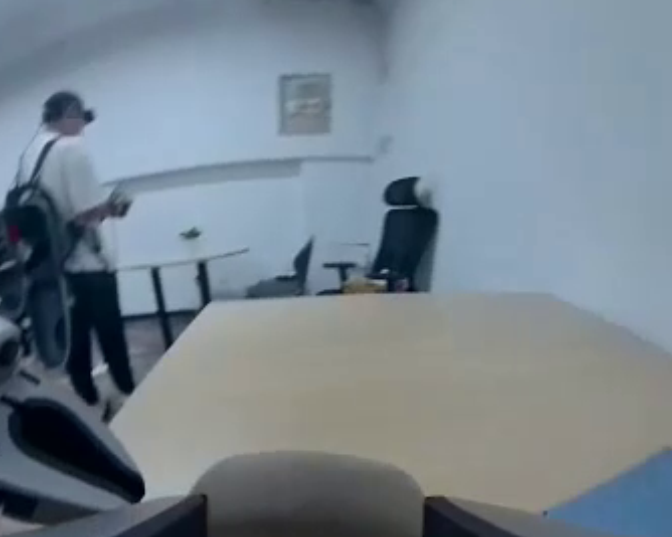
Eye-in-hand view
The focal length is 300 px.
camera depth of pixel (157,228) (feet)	7.7
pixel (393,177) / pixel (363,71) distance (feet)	3.1
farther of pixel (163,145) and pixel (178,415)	pixel (163,145)
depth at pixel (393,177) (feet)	7.2
